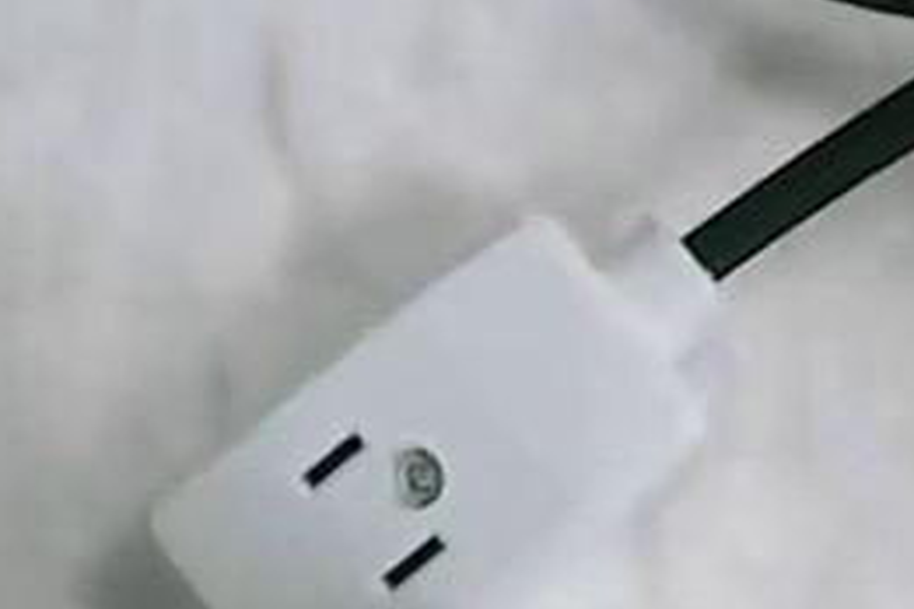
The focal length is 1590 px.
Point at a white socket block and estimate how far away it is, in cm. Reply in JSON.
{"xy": [492, 432], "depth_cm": 12.8}
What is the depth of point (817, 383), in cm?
14.3
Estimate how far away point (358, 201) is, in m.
0.146
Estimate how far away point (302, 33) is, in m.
0.146
